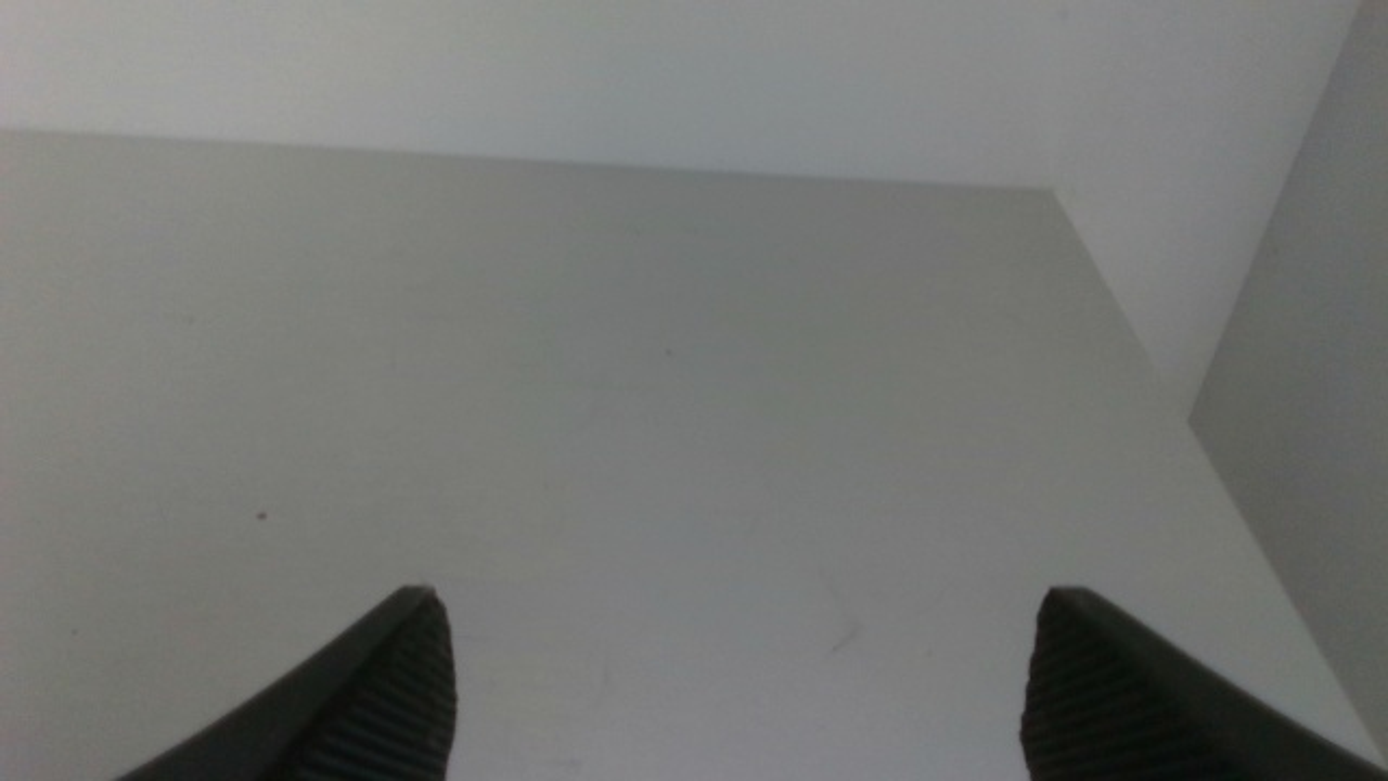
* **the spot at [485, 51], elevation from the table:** 6 centimetres
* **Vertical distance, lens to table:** 26 centimetres
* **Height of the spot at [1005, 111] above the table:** 4 centimetres
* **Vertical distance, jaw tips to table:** 16 centimetres
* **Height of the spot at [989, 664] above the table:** 0 centimetres
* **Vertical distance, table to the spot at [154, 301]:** 0 centimetres
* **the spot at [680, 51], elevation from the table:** 6 centimetres
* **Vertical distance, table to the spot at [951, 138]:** 2 centimetres
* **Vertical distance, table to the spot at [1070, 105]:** 4 centimetres
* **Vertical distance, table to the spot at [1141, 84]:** 6 centimetres
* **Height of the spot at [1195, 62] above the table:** 8 centimetres
